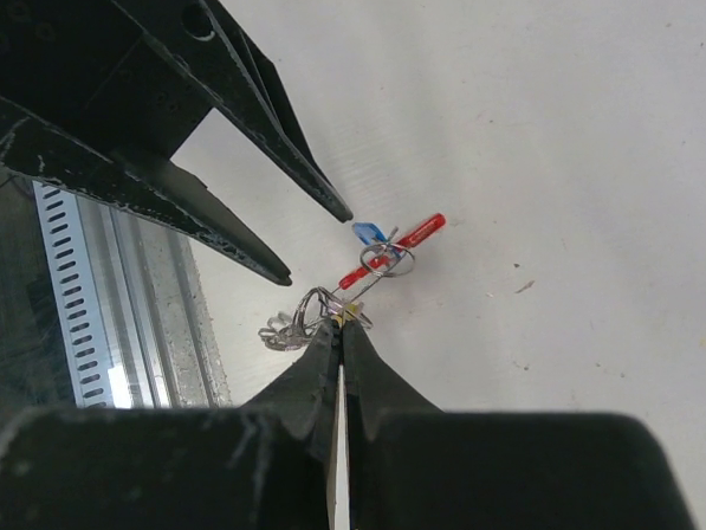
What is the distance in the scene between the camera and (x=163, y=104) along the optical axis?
15.7cm

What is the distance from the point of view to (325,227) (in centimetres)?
35.4

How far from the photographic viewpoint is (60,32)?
12.3cm

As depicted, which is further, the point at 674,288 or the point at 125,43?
the point at 674,288

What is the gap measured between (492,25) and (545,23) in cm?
4.0

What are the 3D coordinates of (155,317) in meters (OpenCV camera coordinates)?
(-0.159, 0.043, 0.367)

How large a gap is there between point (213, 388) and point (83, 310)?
13.2 cm

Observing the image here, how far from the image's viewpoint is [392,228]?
348 mm

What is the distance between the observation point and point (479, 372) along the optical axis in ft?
1.06

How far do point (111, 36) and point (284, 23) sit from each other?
0.29 metres

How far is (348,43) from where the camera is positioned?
1.231ft

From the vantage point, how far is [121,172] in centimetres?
14.1

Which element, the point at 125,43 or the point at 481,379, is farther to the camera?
the point at 481,379

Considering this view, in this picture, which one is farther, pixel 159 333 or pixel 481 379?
pixel 159 333

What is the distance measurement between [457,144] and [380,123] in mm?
62

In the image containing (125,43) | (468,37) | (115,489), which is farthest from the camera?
(468,37)

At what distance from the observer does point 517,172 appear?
34.1 centimetres

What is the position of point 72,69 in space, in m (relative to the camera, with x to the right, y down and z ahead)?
(-0.080, -0.056, 0.130)

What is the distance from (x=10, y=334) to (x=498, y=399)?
55.19 inches

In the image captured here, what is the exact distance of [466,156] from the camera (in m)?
0.35

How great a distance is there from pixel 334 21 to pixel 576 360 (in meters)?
0.32

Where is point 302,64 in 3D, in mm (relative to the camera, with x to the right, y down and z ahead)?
(-42, -164, 378)

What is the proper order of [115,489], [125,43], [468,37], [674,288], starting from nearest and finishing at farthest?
1. [115,489]
2. [125,43]
3. [674,288]
4. [468,37]
